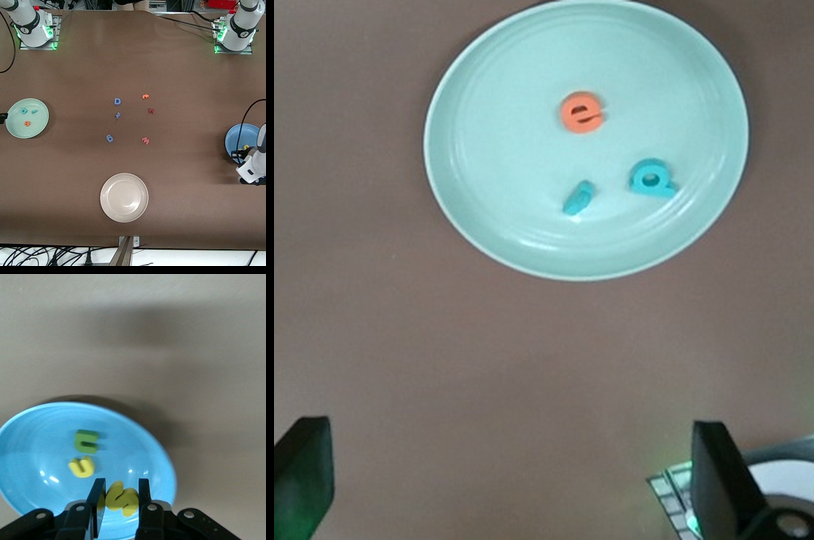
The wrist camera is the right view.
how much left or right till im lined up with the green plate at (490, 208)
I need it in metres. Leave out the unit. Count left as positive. +0.033
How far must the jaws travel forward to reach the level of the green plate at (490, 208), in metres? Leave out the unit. 0.263
